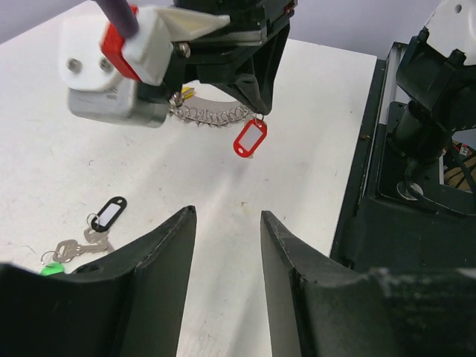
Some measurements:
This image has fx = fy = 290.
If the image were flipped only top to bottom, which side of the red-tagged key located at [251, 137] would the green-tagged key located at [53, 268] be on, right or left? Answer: Left.
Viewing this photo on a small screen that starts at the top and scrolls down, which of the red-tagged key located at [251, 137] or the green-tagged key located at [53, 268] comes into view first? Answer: The red-tagged key.
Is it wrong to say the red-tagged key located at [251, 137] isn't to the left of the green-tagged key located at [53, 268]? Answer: No.
